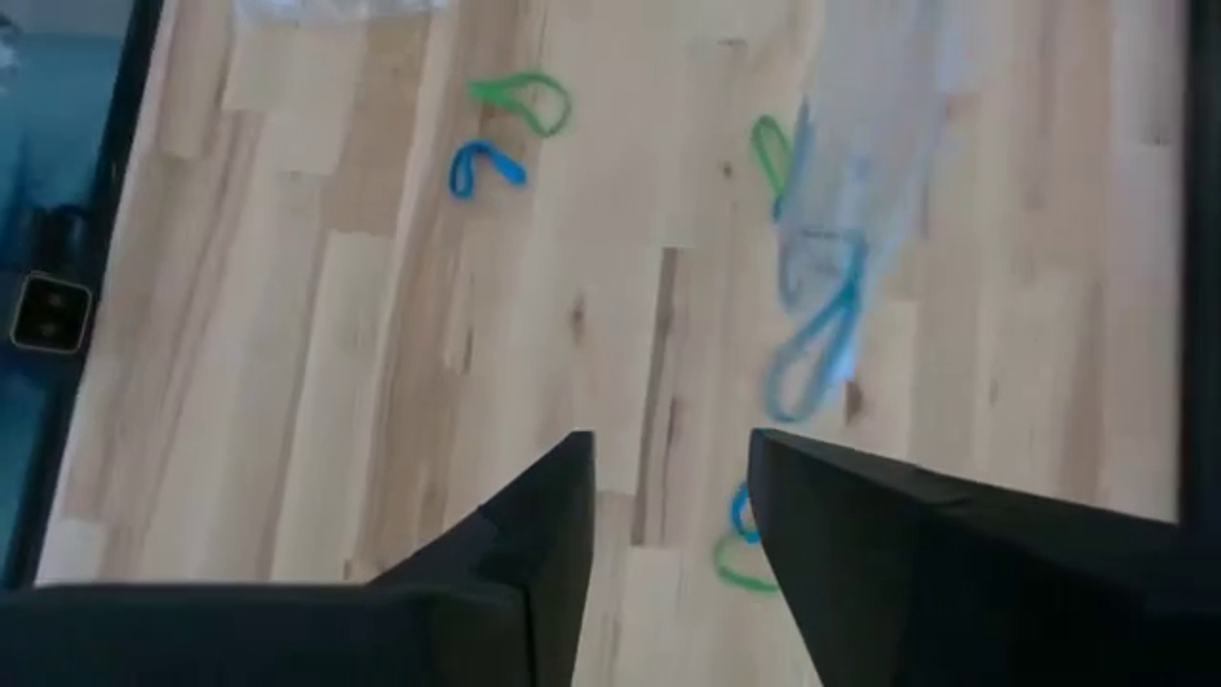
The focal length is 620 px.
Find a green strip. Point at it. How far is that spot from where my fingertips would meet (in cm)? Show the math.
Where the fingertips would meet: pixel (674, 452), depth ≈ 10.9 cm
Green strip: pixel (489, 92), depth ≈ 42.2 cm
Ahead = object depth - fingertip depth = 42.2 - 10.9 = 31.3 cm
Right of the fingertips ≈ -9.6 cm
Down from the fingertips ≈ -19.3 cm
Straight-line distance = sqrt(ahead^2 + right^2 + down^2) = sqrt(31.3^2 + (-9.6)^2 + (-19.3)^2) = 38.0 cm
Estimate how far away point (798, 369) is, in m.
0.408
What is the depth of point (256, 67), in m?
0.418
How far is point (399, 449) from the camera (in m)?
0.393
